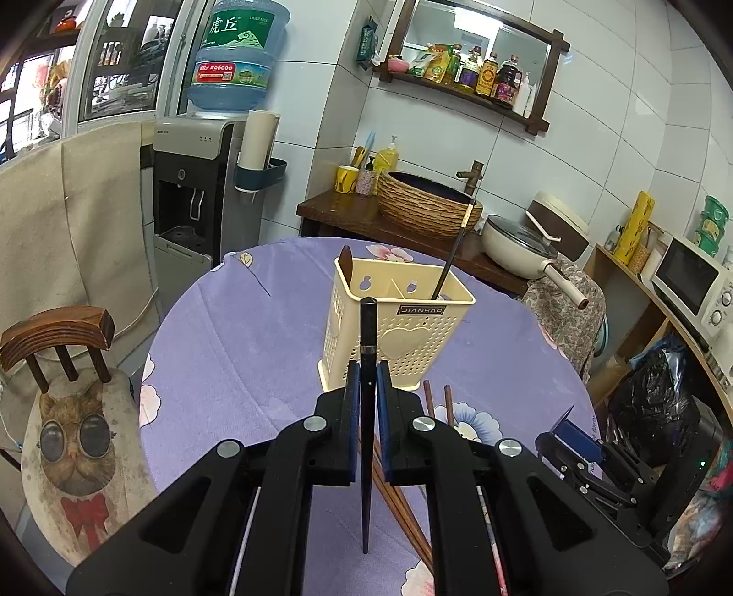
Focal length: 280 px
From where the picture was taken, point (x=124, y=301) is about 73.8 centimetres away.
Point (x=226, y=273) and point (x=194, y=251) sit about 45.2 centimetres from each other.
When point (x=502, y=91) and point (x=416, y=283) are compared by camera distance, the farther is point (x=502, y=91).
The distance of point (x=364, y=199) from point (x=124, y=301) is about 101.1 centimetres.
